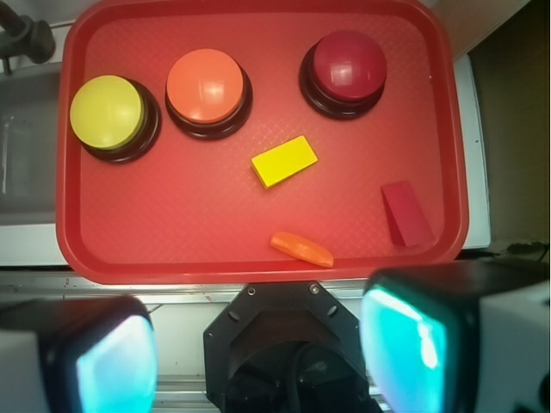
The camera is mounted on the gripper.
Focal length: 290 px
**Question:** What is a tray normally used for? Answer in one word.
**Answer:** Carrying

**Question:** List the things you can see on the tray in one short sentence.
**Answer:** There are three round push buttons, a yellow block, a red wedge and an orange carrot-like piece.

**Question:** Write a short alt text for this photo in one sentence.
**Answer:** A robot gripper's view from above of a tray with buttons and small objects on it.

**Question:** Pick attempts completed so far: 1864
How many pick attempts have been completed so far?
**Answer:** 1864 pick attempts

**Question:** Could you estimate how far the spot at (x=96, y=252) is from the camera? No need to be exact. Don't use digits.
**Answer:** two hundred eighty-one millimetres

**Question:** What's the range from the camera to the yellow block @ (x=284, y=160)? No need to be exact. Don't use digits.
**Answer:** two hundred seventy-two millimetres

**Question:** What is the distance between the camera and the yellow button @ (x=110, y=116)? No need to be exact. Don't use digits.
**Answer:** two hundred fifty-four millimetres

